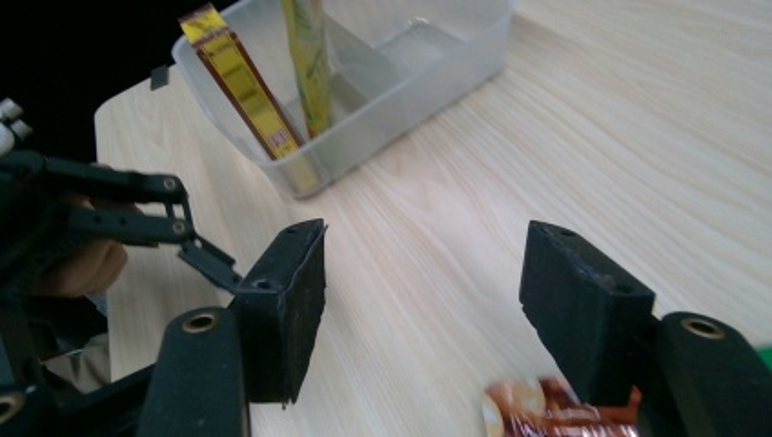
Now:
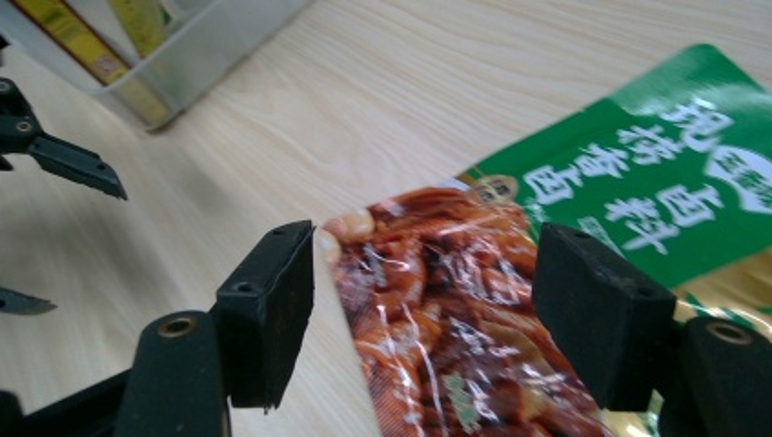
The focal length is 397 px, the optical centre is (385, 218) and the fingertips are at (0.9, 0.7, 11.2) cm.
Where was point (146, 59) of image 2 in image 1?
[317, 137]
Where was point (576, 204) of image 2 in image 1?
out of view
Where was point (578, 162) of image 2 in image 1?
out of view
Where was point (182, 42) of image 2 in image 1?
[356, 123]
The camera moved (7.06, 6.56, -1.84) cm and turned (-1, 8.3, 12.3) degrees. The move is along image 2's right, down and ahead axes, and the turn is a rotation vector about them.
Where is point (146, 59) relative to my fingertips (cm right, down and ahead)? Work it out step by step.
Same point in image 1: (317, 137)
Lens distortion: small
Without the rotation = (317, 137) rotated by (1, -8.3, -12.3) degrees = (238, 150)
Disparity in x = 238 − 146 = 92 px
Pixels from centre = 238 − 385 = -147 px
Depth = (focal length × move right − pixels from centre × move ahead) ÷ disparity = (397 × 7.06 − (-147) × (-1.84)) ÷ 92 = (2802.82 − 270.48) ÷ 92 = 2532.34 ÷ 92 = 27.5 cm
Right of the camera ≈ -16.7 cm
Down from the camera ≈ -11.2 cm
Offset = (right, down, depth) − fingertips = (-16.7, -11.2, 27.5) − (0.9, 0.7, 11.2) = (-17.6, -11.9, 16.3) cm
If I closed now, would that point be between the fingertips? no
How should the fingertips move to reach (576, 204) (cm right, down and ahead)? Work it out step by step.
Same point in image 1: out of view, so can't triangulate
Depth by eye ≈ 18.6 cm
Right of the camera = (x − centre x) × depth ÷ focal length = (576 − 385) × 18.6 ÷ 397 = 8.9 cm
Down from the camera = (y − centre y) × depth ÷ focal length = (204 − 218) × 18.6 ÷ 397 = -0.7 cm
Offset = (right, down, depth) − fingertips = (8.9, -0.7, 18.6) − (0.9, 0.7, 11.2) = (8.0, -1.4, 7.4) cm
If I closed now, would that point be between the fingertips? no
